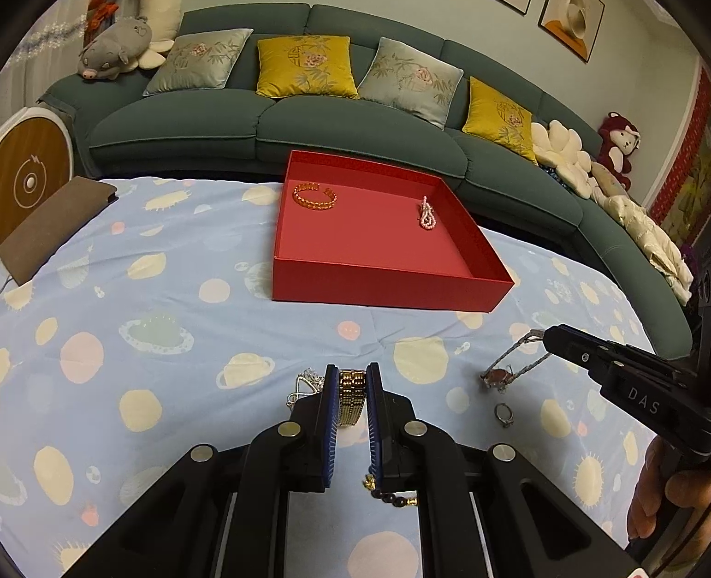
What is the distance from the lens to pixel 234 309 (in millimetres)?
230

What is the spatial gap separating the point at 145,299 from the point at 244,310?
99 mm

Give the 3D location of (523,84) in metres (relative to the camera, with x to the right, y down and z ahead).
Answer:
(0.987, -1.232, 1.150)

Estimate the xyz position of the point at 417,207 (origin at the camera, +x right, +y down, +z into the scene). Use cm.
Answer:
(9.7, -13.0, 43.4)

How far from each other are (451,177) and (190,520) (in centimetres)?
102.8

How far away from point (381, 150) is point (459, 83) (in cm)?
79.9

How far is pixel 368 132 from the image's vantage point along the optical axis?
81.1cm

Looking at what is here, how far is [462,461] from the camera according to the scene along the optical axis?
2.29 inches

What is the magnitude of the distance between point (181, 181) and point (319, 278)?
301 millimetres

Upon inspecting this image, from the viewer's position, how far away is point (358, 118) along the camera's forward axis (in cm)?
83.7

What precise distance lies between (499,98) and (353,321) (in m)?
1.50

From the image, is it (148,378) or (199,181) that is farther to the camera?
(199,181)

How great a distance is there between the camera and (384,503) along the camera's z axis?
5.91 inches

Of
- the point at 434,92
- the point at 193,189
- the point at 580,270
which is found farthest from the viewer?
the point at 434,92

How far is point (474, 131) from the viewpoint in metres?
1.10

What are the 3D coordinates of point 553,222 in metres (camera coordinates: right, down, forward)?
(0.857, -0.301, 0.999)

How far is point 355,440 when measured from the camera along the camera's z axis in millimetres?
180

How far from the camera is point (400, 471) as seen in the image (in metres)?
0.06

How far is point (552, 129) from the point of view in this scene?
3.912ft

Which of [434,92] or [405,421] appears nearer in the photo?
[405,421]

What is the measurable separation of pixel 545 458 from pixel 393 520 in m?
0.16

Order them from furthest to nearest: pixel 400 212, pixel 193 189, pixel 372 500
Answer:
pixel 400 212
pixel 193 189
pixel 372 500

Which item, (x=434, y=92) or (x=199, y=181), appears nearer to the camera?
(x=199, y=181)
